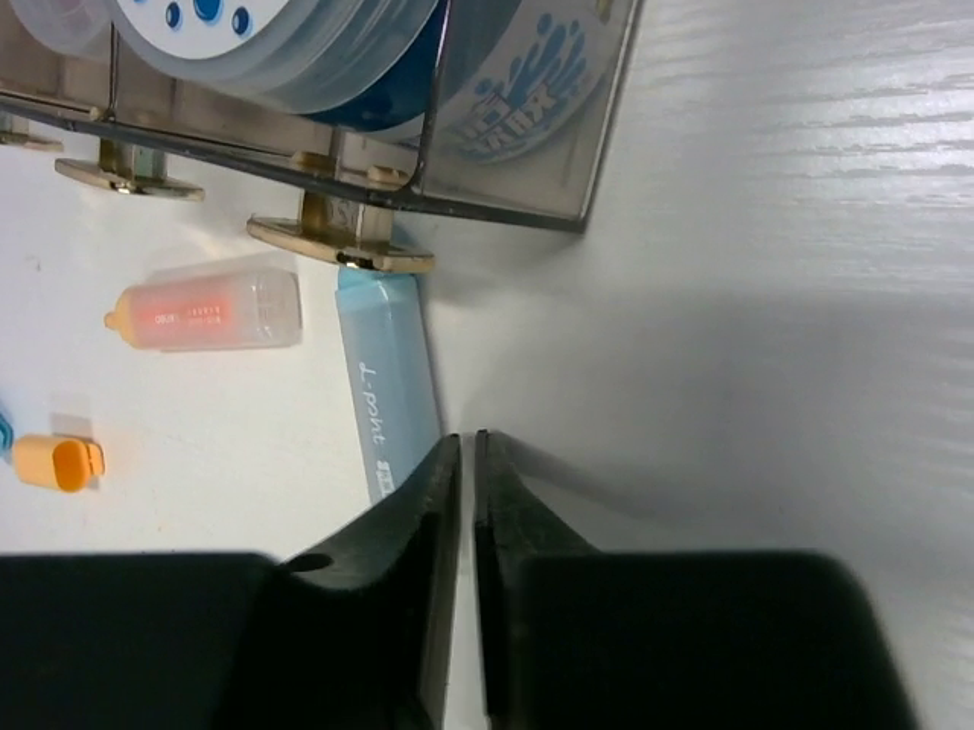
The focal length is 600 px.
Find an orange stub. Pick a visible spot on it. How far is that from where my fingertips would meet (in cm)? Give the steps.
Where the fingertips would meet: pixel (468, 447), depth ≈ 14.9 cm
Orange stub: pixel (58, 461), depth ≈ 25.2 cm
Forward = object depth - fingertip depth = 25.2 - 14.9 = 10.3 cm
Right of the fingertips ≈ -17.8 cm
Down from the fingertips ≈ 2.0 cm
Straight-line distance = √(forward² + right² + down²) = √(10.3² + (-17.8)² + 2.0²) = 20.7 cm
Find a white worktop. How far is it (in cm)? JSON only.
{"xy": [761, 380], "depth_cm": 11.5}
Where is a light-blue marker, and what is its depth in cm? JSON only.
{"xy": [388, 380], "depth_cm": 15.0}
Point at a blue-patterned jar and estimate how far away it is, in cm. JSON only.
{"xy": [244, 38], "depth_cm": 7.5}
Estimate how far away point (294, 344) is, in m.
0.184
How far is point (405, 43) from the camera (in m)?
0.080
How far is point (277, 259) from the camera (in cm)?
18.3
